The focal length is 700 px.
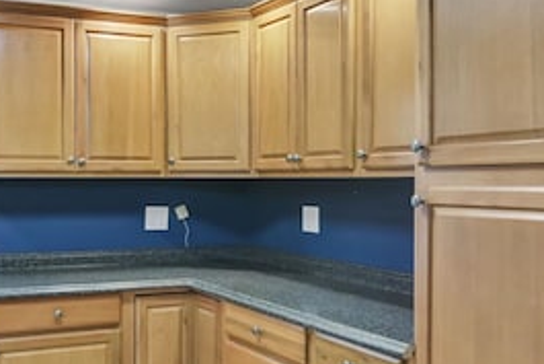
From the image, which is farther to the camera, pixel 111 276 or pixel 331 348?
pixel 111 276

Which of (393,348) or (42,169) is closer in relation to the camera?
(393,348)

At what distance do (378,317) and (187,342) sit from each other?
1101mm

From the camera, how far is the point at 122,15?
11.3 ft

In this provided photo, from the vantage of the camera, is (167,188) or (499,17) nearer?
(499,17)

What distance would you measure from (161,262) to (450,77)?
236cm

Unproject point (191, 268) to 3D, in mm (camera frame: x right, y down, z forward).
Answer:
(-448, 475, 3793)

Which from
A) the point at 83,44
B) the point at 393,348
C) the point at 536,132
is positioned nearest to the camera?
the point at 536,132

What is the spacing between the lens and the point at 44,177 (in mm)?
3381

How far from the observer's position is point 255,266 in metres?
3.85

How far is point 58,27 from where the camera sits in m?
3.28

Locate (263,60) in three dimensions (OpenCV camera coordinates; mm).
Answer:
(-52, -573, 3359)

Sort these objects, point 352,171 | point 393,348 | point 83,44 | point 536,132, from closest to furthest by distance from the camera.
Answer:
1. point 536,132
2. point 393,348
3. point 352,171
4. point 83,44

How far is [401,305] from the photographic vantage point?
2746 millimetres

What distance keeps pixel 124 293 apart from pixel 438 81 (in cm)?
175

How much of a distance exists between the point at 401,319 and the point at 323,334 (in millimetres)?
271

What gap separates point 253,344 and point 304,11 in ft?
4.64

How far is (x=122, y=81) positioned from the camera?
344 centimetres

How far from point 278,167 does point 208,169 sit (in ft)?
1.43

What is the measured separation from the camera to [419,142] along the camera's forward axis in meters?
1.94

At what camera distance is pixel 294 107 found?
3.11m

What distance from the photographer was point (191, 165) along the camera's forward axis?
351 cm

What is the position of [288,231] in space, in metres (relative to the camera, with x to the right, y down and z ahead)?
(0.07, 0.27, 3.77)
